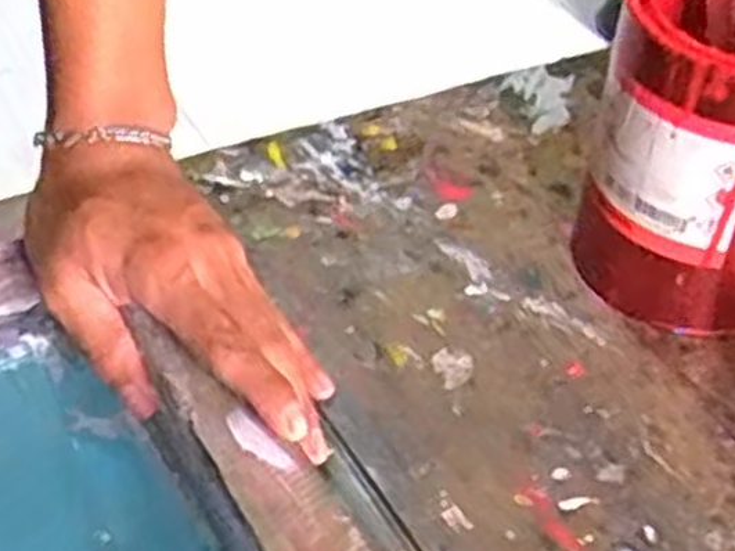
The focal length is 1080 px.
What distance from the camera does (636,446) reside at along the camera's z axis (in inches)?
17.35

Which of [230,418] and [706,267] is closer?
[230,418]

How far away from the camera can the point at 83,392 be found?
1.456 feet

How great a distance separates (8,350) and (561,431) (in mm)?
233

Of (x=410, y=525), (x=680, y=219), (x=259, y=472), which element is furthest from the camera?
(x=680, y=219)

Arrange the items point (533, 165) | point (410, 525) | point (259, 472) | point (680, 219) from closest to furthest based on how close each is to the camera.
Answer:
point (259, 472), point (410, 525), point (680, 219), point (533, 165)

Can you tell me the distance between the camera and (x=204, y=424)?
383mm

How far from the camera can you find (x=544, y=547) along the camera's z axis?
0.400 m

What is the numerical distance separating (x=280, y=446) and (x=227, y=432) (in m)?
0.020

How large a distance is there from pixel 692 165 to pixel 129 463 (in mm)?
255

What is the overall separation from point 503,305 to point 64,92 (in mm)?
214

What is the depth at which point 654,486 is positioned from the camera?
0.425 m

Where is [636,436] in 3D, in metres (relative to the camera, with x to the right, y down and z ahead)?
(0.111, 0.067, 0.444)

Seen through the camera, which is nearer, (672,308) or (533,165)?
(672,308)

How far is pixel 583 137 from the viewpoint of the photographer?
1.995ft

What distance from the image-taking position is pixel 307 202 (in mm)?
548

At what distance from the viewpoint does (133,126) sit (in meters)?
0.438

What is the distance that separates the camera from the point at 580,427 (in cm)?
44.7

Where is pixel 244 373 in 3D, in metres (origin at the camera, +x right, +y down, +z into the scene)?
(-0.044, 0.035, 0.386)

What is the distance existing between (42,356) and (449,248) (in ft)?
0.638

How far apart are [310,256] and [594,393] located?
151mm

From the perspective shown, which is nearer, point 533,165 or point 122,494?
point 122,494

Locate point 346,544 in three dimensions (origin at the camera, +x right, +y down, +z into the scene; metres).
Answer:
(-0.007, 0.087, 0.351)
